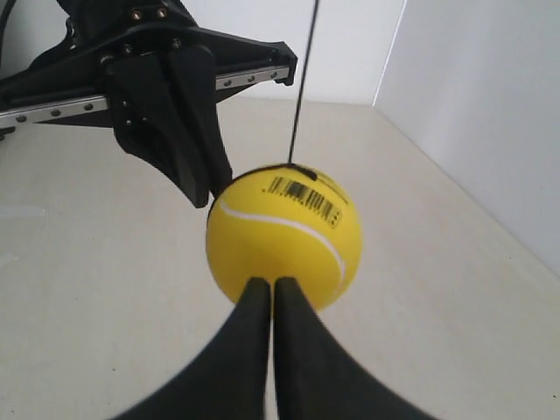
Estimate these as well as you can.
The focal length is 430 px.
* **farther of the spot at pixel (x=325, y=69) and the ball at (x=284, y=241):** The spot at pixel (x=325, y=69)
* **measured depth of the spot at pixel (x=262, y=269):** 124 millimeters
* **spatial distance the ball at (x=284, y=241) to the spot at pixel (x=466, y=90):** 674 millimeters
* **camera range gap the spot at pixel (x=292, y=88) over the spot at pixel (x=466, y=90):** 228 millimeters
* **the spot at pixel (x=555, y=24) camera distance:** 548 millimeters
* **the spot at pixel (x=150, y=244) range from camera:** 464 millimeters
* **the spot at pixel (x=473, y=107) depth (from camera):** 683 millimeters
